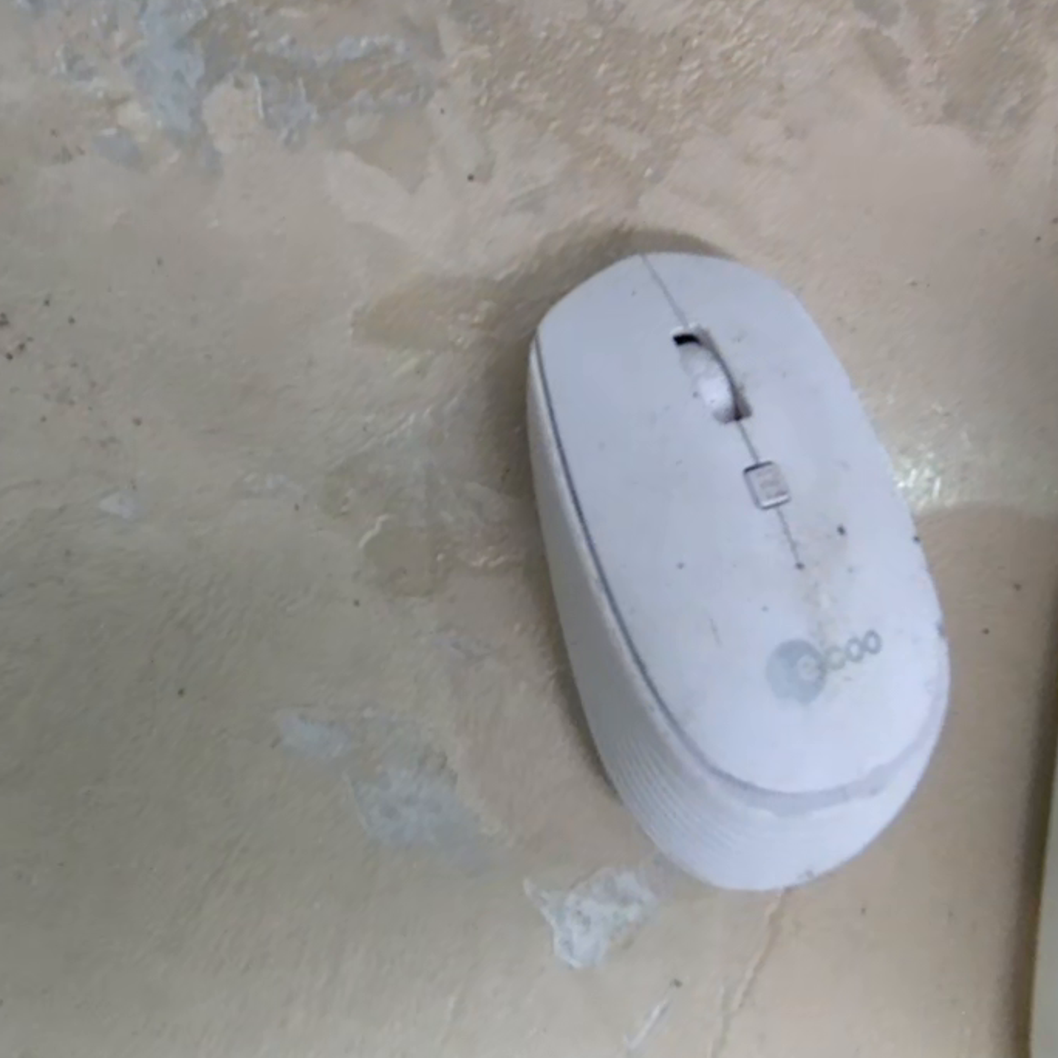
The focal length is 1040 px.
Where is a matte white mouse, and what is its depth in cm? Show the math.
Location: (729, 576)
Edge pixels: (631, 257), (830, 870)
Size in the image = √((830 - 631)² + (870 - 257)²) = 644 px
Physical size ≈ 9.7 cm
Distance = focal length × physical size / size in the image = 1040 × 9.7 / 644 = 15.7 cm
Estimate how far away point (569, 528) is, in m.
0.16
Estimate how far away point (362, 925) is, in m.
0.16
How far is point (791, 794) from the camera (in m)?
0.15
